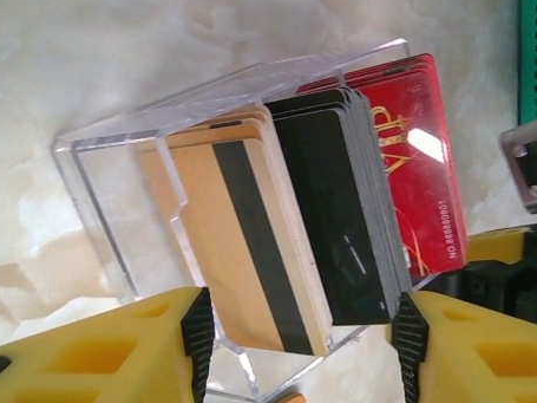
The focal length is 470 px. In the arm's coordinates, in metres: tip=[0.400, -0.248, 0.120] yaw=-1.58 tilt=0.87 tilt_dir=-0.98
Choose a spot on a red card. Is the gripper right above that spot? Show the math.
Red card: pixel (400, 88)
Spot straight below the gripper: (108, 234)
Offset right in the image ~ 0.081 m
Offset up in the image ~ 0.054 m
Image right, in the arm's axes = (cos(yaw), sin(yaw)) = (cos(-1.58), sin(-1.58)) = (-0.009, -1.000)
Image up, in the arm's axes = (-sin(yaw), cos(yaw)) = (1.000, -0.009)
Move = offset right * image right + offset up * image up = 0.081 * (-0.009, -1.000) + 0.054 * (1.000, -0.009) = (0.053, -0.081) m
New position = tip + move = (0.400, -0.248) + (0.053, -0.081) = (0.453, -0.329) m
Distance to move = sqrt(0.053**2 + (-0.081)**2) = 0.097 m
Lined up (within 0.02 m)? 0.097 >= 0.02, so no
